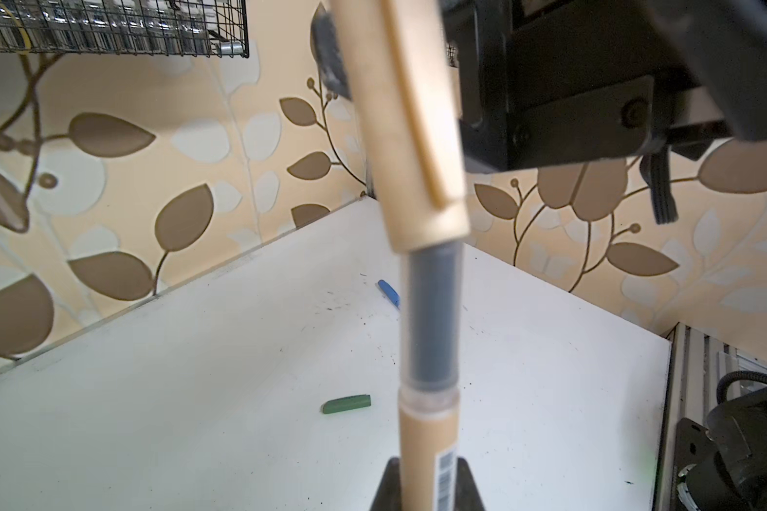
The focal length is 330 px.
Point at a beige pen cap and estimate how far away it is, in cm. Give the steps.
Location: (391, 41)
Opposite edges: (360, 128), (455, 106)
Size in pixels = sqrt((455 - 360)^2 + (128 - 106)^2) = 98 px
Physical size: about 1.2 cm
Distance from the camera = focal length * physical size / size in pixels = 330 * 1.2 / 98 = 4.0 cm
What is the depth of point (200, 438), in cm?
36.6
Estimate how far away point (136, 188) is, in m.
0.46
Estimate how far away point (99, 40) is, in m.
0.27
